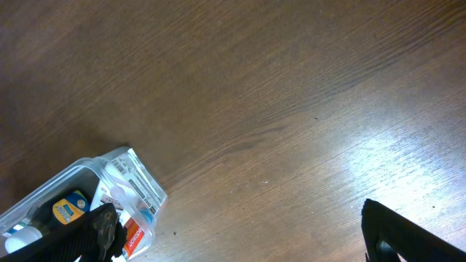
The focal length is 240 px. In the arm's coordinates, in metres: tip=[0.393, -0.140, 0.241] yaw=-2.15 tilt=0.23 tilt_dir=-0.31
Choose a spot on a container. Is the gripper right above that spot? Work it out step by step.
Container: pixel (117, 169)
Spot straight below the gripper: (242, 119)
Error right in the picture ≈ -0.155 m
Error up in the picture ≈ -0.056 m
Picture right, in the arm's axes = (cos(yaw), sin(yaw)) = (cos(-2.15), sin(-2.15)) = (-0.547, -0.837)
Picture up, in the arm's axes = (-sin(yaw), cos(yaw)) = (0.837, -0.547)
Move = error right × picture right + error up × picture up = -0.155 × (-0.547, -0.837) + (-0.056) × (0.837, -0.547) = (0.038, 0.160) m
Goal = tip + move = (0.393, -0.140) + (0.038, 0.160) = (0.431, 0.020) m
Length of the move = √(0.038² + 0.160²) = 0.164 m
Lined up (within 0.02 m)? 0.164 ≥ 0.02, so no
